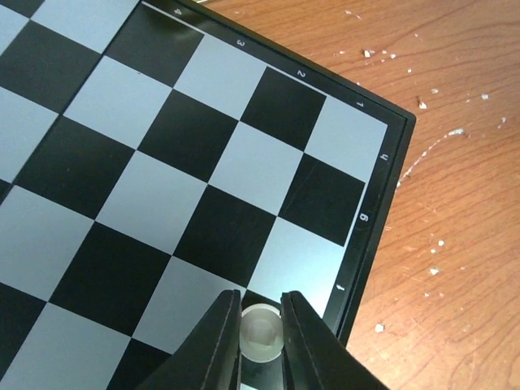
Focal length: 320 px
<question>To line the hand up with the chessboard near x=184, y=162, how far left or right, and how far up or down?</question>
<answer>3.2 cm left; 3.0 cm up.</answer>
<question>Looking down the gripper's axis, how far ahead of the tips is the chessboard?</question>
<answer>5.2 cm.</answer>
